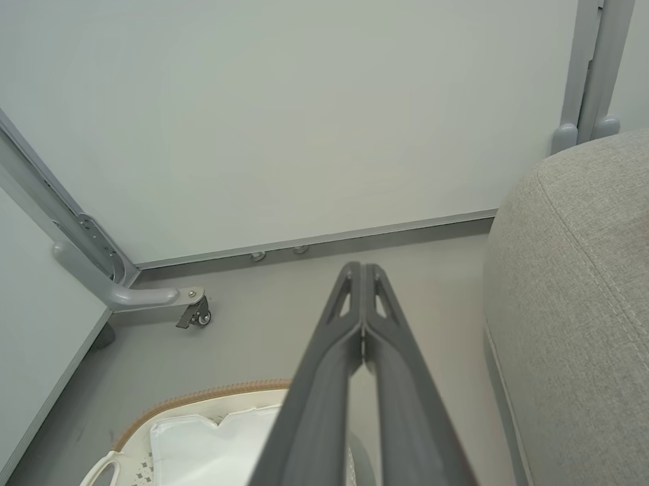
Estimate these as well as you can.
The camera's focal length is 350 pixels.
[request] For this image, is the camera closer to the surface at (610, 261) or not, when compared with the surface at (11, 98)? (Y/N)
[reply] Y
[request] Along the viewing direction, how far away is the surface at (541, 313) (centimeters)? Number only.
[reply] 26.0
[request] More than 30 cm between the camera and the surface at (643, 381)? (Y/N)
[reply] N
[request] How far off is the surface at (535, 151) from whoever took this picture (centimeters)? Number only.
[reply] 57.9
